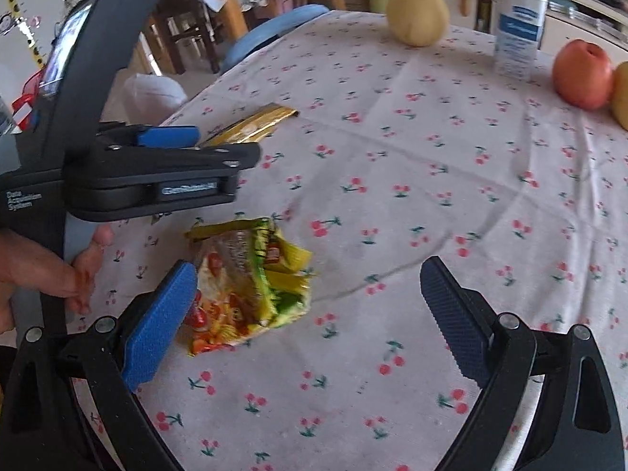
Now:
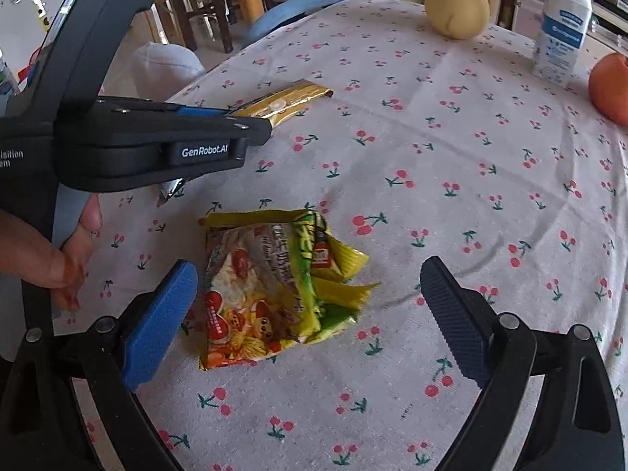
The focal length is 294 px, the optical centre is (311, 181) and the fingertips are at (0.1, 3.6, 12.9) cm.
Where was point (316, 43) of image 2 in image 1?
[286, 65]
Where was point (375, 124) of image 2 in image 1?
[335, 138]
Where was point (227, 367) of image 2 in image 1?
[210, 352]
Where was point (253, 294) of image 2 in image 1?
[225, 289]
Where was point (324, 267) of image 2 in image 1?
[275, 262]
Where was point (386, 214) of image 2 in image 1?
[341, 218]
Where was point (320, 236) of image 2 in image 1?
[272, 238]
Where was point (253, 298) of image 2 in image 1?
[226, 292]
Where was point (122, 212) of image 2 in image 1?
[122, 231]
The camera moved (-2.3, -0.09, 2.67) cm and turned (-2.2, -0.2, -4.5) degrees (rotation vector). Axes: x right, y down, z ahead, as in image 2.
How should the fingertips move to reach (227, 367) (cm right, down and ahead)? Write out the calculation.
Same point in image 1: (210, 352)
Lens distortion: large, but it mostly cancels out here
Corrected for the turn = (210, 352) rotated by (2.2, 0.2, 4.5) degrees = (201, 329)
Shift in y = 329 - 367 = -38 px
Pixels from centre = 329 - 181 = 148 px
Depth = (focal length · move down - pixels from centre · move ahead) / shift = (294 · (-0.09) - 148 · 2.67) / (-38) = (-26.46 - 395.16) / (-38) = -421.62 / (-38) = 11.1 cm
Right of the camera ≈ -3.8 cm
Down from the camera ≈ 8.5 cm
From the fingertips = (right, down, depth) - fingertips = (-3.8, 8.5, 11.1) - (0.1, 3.6, 12.9) = (-3.9, 4.9, -1.8) cm
Would closing now pinch that exact spot? no
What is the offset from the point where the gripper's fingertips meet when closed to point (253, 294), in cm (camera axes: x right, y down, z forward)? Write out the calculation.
Same point in image 1: (225, 289)
Lens distortion: too large to triangulate
Depth ≈ 11.4 cm
Right of the camera ≈ -2.4 cm
Down from the camera ≈ 4.7 cm
From the fingertips = (right, down, depth) - fingertips = (-2.4, 4.7, 11.4) - (0.1, 3.6, 12.9) = (-2.5, 1.1, -1.5) cm
Would closing now pinch that exact spot? maybe
